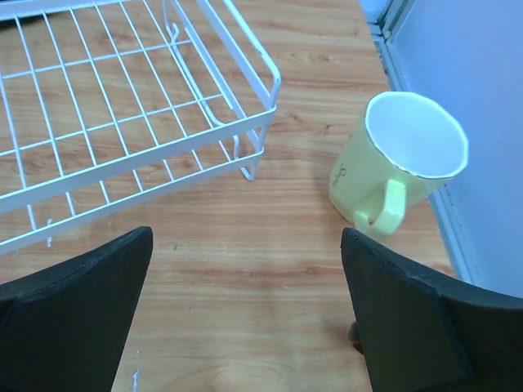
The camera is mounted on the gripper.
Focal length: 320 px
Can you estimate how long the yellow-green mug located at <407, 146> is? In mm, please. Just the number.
122

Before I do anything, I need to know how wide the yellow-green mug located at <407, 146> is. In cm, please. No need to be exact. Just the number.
8

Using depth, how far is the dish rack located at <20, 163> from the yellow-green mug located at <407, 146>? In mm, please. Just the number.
333

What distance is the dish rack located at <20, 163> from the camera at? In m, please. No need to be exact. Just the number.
0.27

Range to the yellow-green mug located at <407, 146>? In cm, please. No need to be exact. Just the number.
27

